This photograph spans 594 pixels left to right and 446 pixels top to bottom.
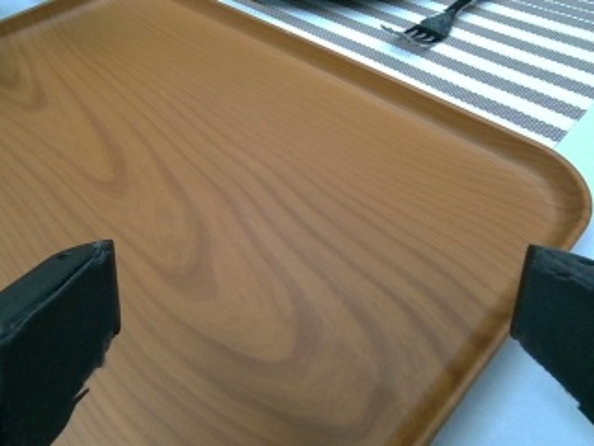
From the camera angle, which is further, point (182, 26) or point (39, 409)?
point (182, 26)

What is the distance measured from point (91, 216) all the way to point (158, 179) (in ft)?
0.117

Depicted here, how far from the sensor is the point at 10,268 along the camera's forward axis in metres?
0.168

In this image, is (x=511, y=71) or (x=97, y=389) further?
(x=511, y=71)

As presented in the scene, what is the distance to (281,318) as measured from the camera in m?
0.150

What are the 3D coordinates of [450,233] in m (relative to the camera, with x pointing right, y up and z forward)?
(0.063, -0.004, 0.170)

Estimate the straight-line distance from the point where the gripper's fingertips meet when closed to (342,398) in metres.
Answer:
0.054

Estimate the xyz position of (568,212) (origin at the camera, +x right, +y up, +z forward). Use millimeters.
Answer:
(111, 4, 171)

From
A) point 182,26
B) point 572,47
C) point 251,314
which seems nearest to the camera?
point 251,314

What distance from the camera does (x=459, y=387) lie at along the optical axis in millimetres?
126

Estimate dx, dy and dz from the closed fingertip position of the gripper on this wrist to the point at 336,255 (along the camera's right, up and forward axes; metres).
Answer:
(0.014, -0.005, 0.053)

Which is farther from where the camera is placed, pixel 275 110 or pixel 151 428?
pixel 275 110

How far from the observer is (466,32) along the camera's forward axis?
271mm

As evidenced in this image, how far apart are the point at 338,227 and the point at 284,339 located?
2.13 inches

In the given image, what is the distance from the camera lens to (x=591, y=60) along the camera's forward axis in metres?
0.246

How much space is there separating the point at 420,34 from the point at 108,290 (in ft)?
0.862

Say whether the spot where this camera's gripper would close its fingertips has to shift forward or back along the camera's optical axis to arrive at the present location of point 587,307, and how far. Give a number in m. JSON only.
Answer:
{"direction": "back", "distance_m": 0.038}

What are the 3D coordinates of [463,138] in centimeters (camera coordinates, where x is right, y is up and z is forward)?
(8.1, 4.1, 20.2)

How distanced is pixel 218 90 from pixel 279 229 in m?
0.111

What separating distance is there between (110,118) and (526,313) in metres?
0.225

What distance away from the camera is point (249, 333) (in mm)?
147

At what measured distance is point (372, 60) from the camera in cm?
25.5

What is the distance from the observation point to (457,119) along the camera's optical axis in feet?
0.664

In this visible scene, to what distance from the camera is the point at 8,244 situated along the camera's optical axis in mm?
176

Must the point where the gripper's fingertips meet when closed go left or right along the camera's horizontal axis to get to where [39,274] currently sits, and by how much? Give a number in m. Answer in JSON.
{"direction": "left", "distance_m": 0.048}

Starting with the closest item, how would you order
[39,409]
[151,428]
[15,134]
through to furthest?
[39,409] → [151,428] → [15,134]

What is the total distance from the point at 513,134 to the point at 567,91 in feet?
0.234
